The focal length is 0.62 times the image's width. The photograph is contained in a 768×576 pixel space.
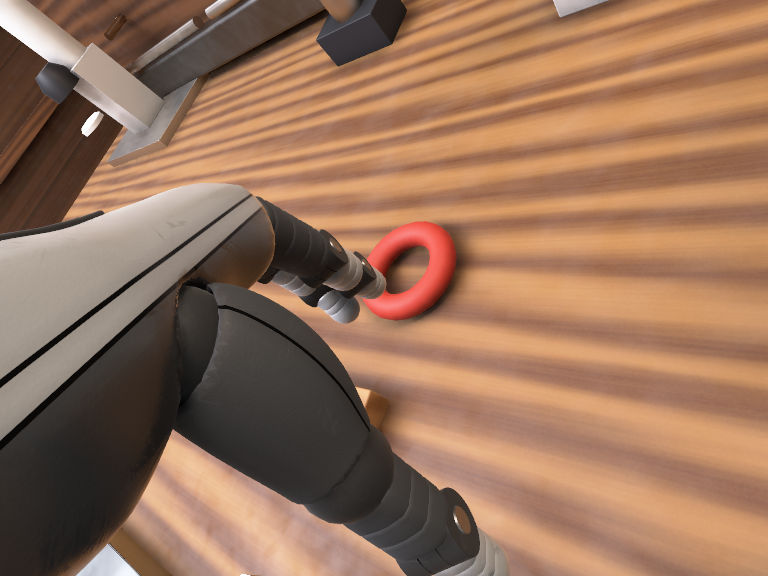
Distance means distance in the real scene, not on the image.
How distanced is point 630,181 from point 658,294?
0.109 m

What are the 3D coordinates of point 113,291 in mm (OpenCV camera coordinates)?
(-38, 1, 68)

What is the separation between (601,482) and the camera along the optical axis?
0.308 metres

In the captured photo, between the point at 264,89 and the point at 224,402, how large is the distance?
108.1cm

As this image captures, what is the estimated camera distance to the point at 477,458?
0.364 meters

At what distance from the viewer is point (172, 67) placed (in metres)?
1.327

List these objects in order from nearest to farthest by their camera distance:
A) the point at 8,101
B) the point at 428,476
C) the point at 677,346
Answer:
the point at 677,346 < the point at 428,476 < the point at 8,101

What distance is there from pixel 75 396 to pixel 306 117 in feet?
2.787

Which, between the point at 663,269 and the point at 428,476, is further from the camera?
the point at 428,476

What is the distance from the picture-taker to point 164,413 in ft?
0.234

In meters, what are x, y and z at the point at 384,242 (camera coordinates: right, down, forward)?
(0.001, -0.048, 0.511)

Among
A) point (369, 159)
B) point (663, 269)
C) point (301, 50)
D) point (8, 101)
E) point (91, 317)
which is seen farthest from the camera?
point (8, 101)

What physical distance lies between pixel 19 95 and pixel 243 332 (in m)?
2.857

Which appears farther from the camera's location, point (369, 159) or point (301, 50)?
point (301, 50)

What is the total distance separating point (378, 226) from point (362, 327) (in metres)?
0.133

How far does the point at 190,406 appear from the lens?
3.16 inches

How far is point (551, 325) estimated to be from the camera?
1.247 feet

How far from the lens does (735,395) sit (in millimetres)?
288

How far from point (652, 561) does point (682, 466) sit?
0.057 m

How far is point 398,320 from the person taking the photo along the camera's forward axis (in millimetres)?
481

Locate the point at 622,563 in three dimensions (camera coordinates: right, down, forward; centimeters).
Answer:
(14.0, 16.1, 28.2)

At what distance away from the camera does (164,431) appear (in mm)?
72
